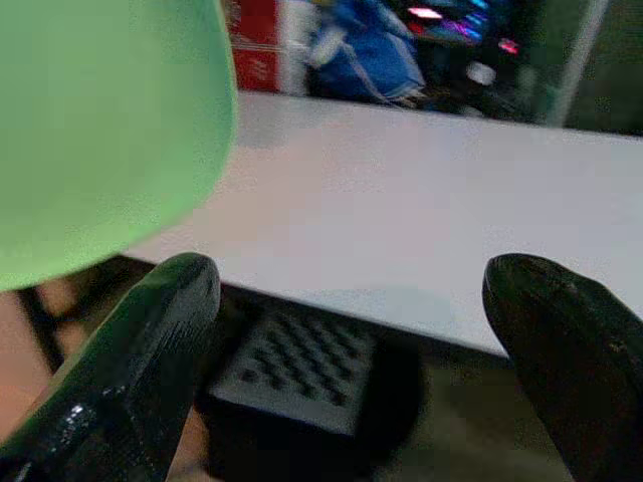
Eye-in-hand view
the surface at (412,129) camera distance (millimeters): 794
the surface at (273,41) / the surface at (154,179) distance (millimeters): 793
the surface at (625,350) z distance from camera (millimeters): 62
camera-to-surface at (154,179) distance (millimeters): 213
